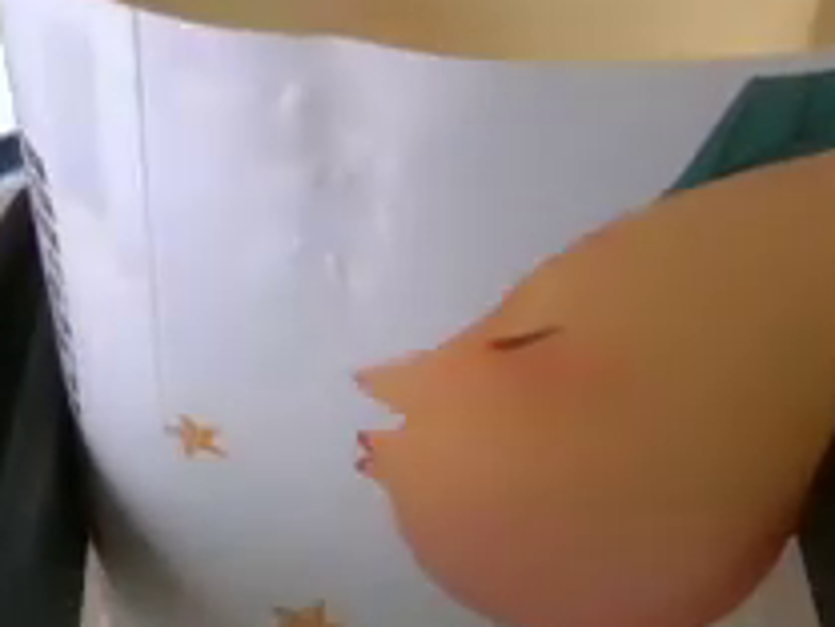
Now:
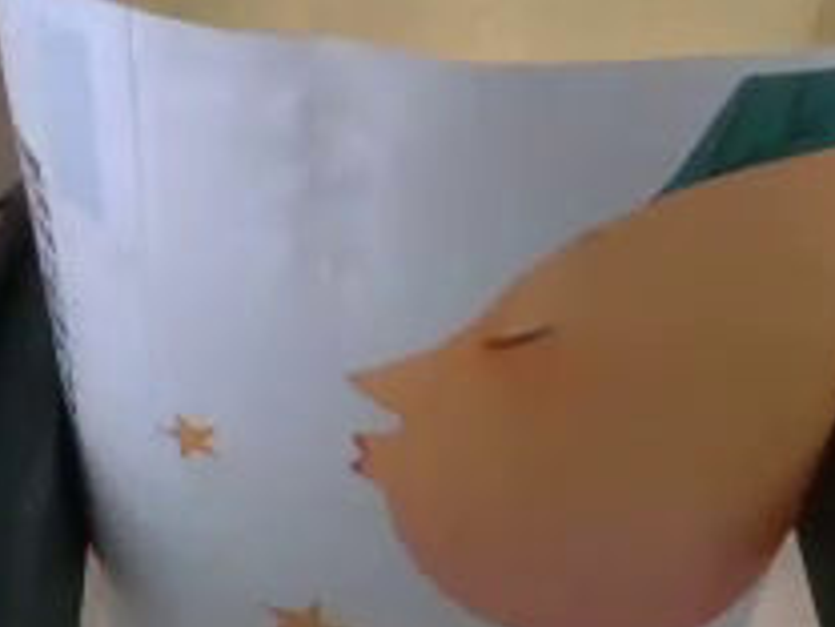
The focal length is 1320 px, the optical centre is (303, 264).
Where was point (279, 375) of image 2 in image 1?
moved
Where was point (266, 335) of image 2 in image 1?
moved
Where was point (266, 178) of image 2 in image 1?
moved
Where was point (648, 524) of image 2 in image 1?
on the gripper
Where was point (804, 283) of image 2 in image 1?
on the gripper
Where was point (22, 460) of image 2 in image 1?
on the gripper
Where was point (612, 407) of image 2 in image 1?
on the gripper
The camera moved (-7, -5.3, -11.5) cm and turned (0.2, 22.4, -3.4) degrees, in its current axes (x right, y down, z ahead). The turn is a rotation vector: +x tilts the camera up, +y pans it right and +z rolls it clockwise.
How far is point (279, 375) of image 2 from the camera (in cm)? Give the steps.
Same point in image 1: it moved, so can't triangulate
Depth ≈ 7.8 cm
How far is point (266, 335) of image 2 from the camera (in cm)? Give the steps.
Same point in image 1: it moved, so can't triangulate
Depth ≈ 7.6 cm
